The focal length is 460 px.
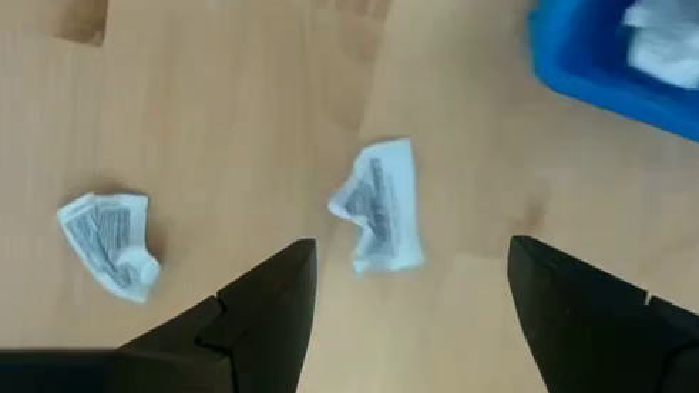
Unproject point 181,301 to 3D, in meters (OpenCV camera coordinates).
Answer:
(-0.067, 0.042, 0.188)

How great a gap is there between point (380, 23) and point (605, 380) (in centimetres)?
12.2

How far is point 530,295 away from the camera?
0.093m

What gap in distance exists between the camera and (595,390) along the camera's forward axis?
72 mm

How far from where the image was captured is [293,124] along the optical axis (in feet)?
0.536

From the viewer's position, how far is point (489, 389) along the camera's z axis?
0.196 meters

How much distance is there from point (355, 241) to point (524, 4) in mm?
102

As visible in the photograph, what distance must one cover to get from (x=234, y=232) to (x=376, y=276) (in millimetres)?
57

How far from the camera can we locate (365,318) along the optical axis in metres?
0.187

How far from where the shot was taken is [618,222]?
0.171m

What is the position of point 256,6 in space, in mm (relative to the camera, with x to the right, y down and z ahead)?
(-31, -63, 152)

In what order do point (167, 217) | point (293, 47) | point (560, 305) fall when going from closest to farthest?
point (560, 305)
point (293, 47)
point (167, 217)

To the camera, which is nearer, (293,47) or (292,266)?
(292,266)

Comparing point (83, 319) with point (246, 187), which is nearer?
point (246, 187)

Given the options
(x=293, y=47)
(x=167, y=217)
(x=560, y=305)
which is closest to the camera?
(x=560, y=305)

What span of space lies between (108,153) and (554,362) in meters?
0.159

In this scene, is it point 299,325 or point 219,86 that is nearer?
point 299,325

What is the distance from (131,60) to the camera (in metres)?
0.159

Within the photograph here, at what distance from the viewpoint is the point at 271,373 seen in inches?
2.91

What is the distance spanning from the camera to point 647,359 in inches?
2.37

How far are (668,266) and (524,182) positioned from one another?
6.9cm

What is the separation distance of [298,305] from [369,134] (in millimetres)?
88

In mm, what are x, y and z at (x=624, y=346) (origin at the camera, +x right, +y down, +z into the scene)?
(39, 21, 65)
